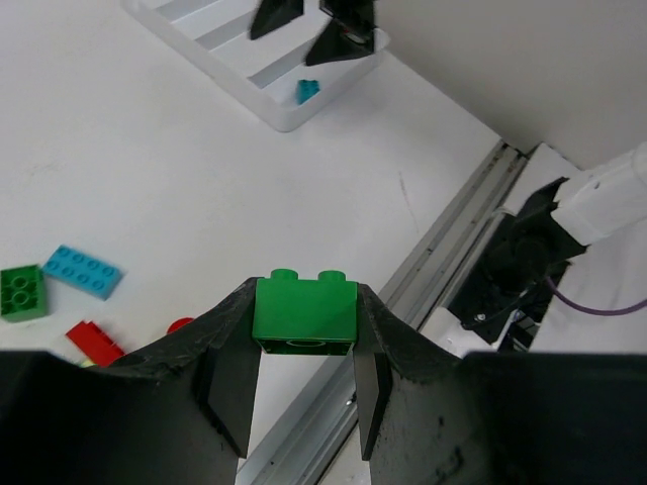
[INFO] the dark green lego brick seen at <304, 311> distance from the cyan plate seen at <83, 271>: 14.0 inches
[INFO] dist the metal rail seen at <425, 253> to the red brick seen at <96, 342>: 15.5 inches
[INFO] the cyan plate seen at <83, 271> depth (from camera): 15.4 inches
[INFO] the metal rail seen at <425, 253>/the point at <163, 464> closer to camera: the point at <163, 464>
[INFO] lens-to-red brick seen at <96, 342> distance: 14.0 inches
